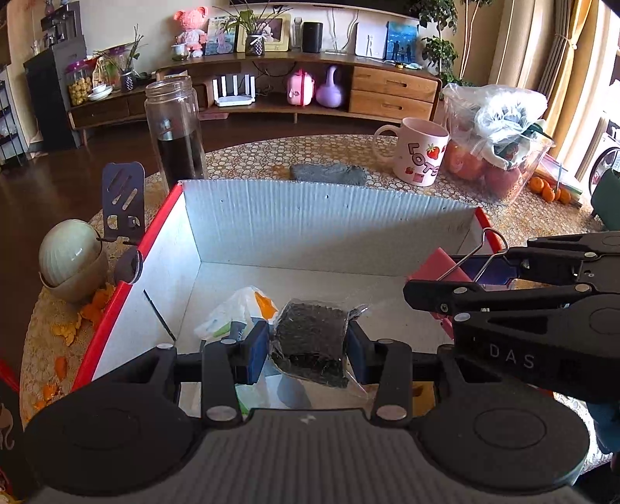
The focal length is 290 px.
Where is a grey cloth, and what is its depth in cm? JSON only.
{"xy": [329, 172], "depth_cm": 42.4}
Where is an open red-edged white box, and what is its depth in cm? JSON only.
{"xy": [310, 216], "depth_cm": 25.5}
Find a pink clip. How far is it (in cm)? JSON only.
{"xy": [438, 264], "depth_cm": 16.8}
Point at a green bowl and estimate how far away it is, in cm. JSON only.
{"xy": [71, 264], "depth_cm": 21.9}
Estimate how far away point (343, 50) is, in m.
1.494
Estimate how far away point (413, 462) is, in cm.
4.4
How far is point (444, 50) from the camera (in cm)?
125.0
